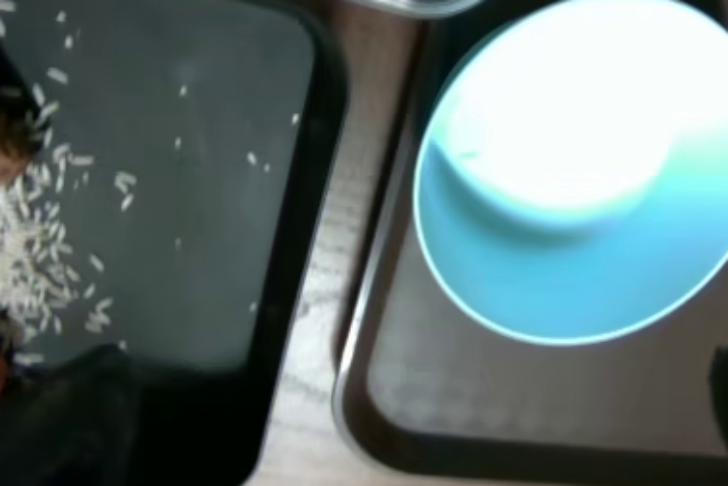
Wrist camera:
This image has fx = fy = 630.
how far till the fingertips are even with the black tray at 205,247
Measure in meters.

0.119 meters.

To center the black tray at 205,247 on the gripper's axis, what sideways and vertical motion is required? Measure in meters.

Left 0.080 meters, down 0.059 meters.

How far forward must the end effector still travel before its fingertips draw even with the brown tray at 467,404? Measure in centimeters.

13.1 centimeters.

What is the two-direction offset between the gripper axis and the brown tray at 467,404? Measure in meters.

Right 0.019 meters, down 0.151 meters.

